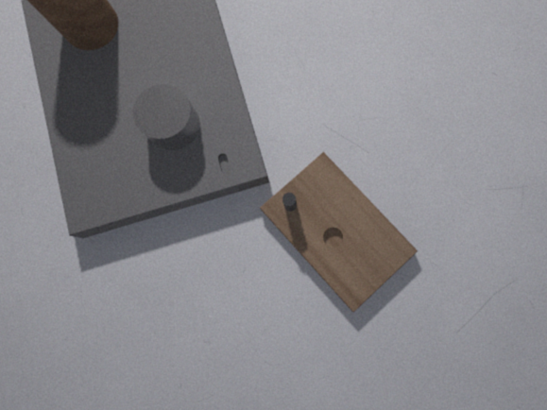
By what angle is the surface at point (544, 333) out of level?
0 degrees
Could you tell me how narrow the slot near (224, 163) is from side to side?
0.5 cm
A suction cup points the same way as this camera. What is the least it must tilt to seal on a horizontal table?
10 degrees
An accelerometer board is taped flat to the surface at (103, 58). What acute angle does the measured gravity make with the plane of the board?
90 degrees
